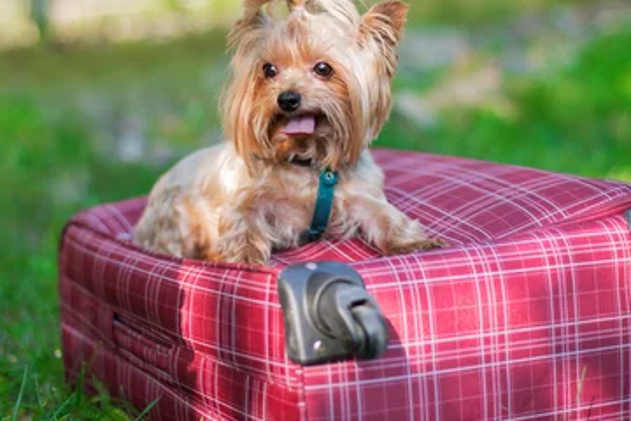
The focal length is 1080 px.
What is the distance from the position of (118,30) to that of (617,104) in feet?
14.5

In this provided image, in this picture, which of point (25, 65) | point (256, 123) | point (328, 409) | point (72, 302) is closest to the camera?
point (328, 409)

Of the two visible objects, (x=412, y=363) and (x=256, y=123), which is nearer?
(x=412, y=363)

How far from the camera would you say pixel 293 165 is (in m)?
3.04

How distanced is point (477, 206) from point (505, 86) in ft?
14.9

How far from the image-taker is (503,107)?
23.8ft

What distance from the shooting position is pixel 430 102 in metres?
7.38

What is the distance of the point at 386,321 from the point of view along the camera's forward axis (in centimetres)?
241

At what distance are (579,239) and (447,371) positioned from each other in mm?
462

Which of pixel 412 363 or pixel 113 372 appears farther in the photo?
pixel 113 372

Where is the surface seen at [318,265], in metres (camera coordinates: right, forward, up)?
(0.01, 2.39, -0.12)

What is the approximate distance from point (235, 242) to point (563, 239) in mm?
892

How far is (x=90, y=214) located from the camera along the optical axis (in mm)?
3725

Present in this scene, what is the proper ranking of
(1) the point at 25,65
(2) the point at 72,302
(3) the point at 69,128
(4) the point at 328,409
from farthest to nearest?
1. (1) the point at 25,65
2. (3) the point at 69,128
3. (2) the point at 72,302
4. (4) the point at 328,409

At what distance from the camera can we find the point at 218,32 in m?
9.21

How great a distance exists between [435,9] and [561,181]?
25.1 feet

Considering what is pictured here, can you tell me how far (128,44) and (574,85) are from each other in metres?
3.51

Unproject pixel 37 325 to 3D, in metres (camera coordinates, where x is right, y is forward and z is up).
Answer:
(-1.06, 4.12, -0.44)

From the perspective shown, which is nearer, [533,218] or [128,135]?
[533,218]

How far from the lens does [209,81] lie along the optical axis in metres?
7.56

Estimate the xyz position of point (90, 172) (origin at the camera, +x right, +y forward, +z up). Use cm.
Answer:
(-124, 591, 21)

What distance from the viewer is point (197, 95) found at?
23.8 ft

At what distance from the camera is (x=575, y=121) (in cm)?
662
